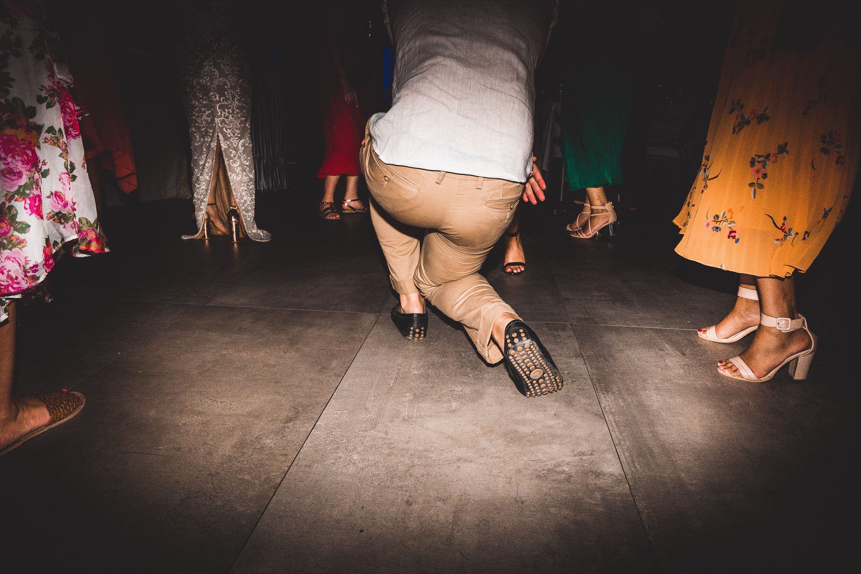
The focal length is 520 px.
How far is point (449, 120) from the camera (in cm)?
105.7
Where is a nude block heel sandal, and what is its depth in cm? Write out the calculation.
Pixel: (793, 359)
Edges: (725, 376), (812, 333)
Size in the image = sqrt((812 - 725)^2 + (376 - 333)^2) = 97 px
True size: about 24.1 cm
Depth = focal length * true size / size in the image = 520 * 24.1 / 97 = 129.2 cm
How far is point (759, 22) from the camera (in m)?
1.186
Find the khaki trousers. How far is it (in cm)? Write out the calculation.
Pixel: (445, 238)
Edges: (366, 129), (500, 359)
Size in the image = sqrt((500 - 366)^2 + (359 - 129)^2) = 266 px
True size: about 62.7 cm
Depth = focal length * true size / size in the image = 520 * 62.7 / 266 = 122.6 cm
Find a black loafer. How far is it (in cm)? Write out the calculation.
Pixel: (529, 361)
Edges: (509, 323), (546, 393)
Size in the image = sqrt((546 - 509)^2 + (393 - 323)^2) = 79 px
True size: about 17.9 cm
Depth = focal length * true size / size in the image = 520 * 17.9 / 79 = 117.8 cm
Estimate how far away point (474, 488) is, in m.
0.957
